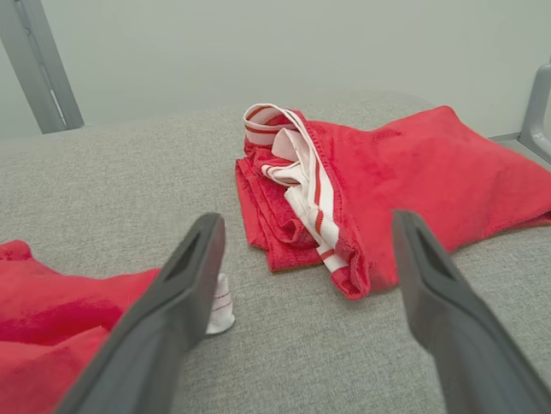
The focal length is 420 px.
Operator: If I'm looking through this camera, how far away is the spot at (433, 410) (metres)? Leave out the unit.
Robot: 0.187
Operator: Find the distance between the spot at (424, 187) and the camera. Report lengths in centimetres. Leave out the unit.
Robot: 27.1
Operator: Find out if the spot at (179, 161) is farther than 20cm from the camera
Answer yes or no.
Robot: yes
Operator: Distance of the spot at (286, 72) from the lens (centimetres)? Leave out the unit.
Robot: 78.9
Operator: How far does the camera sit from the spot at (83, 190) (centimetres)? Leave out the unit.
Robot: 33.6
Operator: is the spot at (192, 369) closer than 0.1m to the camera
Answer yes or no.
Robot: no
